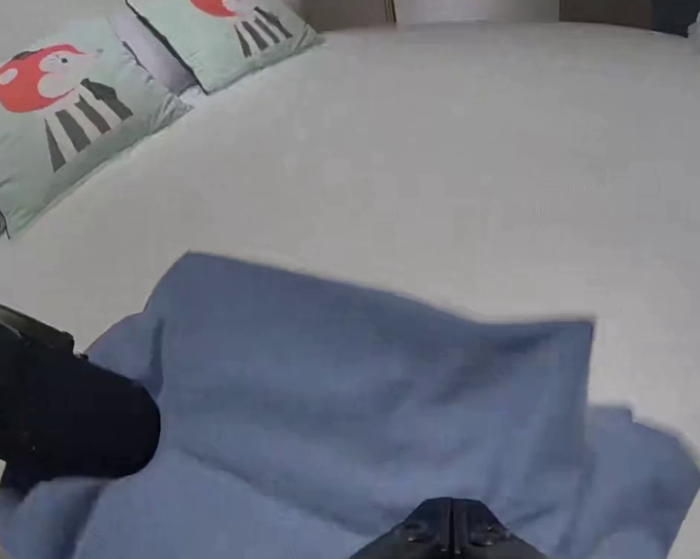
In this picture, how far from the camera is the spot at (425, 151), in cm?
~37.4 centimeters.

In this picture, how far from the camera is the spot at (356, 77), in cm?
~67.3 centimeters.

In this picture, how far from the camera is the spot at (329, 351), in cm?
~20.6 centimeters.

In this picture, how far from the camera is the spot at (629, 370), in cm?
~15.7 centimeters.

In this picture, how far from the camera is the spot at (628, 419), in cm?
~13.9 centimeters.

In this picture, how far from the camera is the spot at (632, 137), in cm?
~33.0 centimeters.

